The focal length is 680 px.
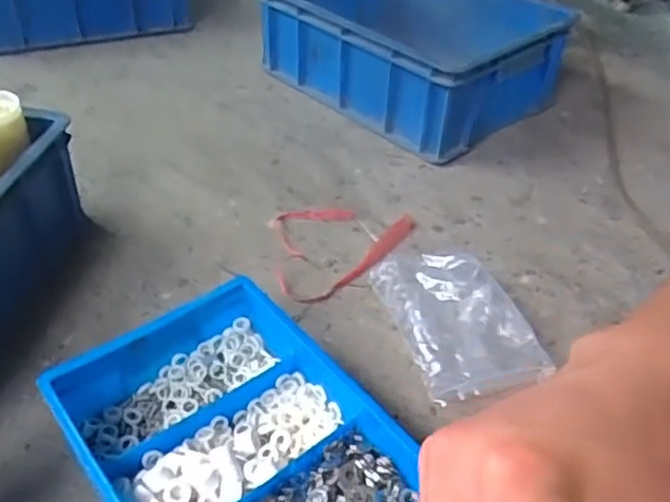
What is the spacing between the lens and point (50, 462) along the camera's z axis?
575mm

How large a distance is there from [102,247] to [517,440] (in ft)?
2.118

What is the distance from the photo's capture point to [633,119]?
1.079 metres

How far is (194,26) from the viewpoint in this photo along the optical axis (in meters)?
1.256

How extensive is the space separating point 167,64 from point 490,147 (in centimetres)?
55.7

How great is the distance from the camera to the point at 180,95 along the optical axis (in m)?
1.074

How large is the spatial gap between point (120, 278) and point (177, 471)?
0.285 meters

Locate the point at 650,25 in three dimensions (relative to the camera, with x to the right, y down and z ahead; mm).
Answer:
(653, -466, 1410)

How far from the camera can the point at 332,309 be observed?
2.335ft

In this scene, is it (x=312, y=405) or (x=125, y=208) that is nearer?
(x=312, y=405)

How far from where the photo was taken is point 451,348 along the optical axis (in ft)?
2.060

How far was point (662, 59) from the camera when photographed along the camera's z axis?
127.5 centimetres

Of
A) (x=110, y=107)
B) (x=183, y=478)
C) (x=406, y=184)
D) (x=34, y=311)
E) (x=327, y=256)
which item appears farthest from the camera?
(x=110, y=107)

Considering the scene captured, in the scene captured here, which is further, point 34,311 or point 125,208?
point 125,208

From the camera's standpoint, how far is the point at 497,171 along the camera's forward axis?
0.934m

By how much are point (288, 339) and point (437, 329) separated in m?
0.151

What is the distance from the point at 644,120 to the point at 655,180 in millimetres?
190

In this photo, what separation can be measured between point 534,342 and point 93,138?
67.0 centimetres

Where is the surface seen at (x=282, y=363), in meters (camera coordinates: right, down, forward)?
(-0.047, 0.099, 0.598)

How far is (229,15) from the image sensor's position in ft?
4.342

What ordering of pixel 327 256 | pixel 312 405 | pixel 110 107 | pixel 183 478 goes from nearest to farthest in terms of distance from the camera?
pixel 183 478 → pixel 312 405 → pixel 327 256 → pixel 110 107

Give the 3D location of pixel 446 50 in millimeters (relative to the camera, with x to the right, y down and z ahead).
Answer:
(188, -337, 1140)
